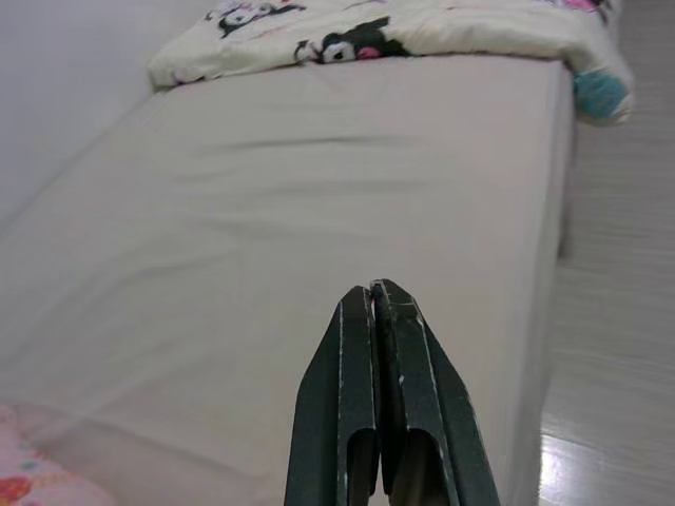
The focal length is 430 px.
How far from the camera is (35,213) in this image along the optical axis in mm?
803

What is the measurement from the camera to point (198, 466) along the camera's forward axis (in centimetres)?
38.4

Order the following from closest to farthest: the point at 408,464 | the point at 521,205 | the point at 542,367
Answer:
the point at 408,464
the point at 542,367
the point at 521,205

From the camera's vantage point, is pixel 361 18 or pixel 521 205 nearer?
pixel 521 205

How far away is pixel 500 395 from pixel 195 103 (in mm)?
803

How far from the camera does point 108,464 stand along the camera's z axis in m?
0.406

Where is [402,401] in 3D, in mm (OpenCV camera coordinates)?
(10, 24, 70)

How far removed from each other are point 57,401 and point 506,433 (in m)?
0.460

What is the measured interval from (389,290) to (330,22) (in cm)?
99.8

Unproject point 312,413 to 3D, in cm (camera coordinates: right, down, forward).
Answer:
(-0.5, 2.6, 7.0)

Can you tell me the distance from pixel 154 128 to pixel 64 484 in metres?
0.697

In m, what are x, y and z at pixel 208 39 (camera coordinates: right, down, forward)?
(-0.316, -0.501, 1.017)

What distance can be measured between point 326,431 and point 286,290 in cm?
42.4

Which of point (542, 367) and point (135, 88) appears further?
point (135, 88)

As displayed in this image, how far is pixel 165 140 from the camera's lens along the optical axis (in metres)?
0.825

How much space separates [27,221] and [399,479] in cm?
93.8

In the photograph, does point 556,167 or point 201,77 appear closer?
point 556,167

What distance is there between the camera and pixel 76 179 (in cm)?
82.6

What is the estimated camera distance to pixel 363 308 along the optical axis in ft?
0.302

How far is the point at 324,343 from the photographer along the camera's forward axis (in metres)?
0.086

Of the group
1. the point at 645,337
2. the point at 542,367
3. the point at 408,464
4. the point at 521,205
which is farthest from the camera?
the point at 645,337

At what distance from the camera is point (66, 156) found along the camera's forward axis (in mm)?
869

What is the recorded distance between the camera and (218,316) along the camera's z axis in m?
0.486
